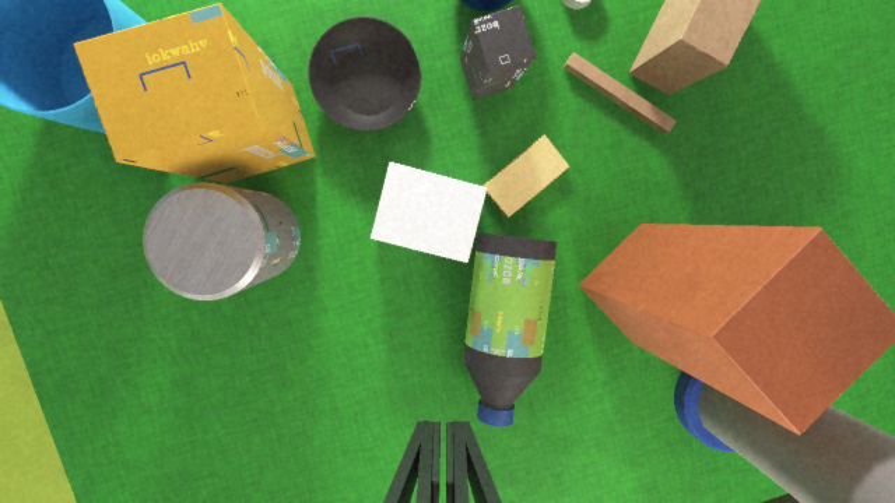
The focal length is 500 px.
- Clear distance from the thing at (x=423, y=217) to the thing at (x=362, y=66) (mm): 30 mm
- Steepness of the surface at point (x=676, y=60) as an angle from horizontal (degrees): 90 deg
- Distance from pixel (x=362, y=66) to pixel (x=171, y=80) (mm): 182 mm
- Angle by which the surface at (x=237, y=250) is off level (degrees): 0 deg
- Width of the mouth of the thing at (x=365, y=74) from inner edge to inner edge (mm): 86 mm
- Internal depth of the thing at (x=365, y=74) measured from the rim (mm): 21 mm
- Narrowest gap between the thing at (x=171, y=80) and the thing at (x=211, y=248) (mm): 11 mm
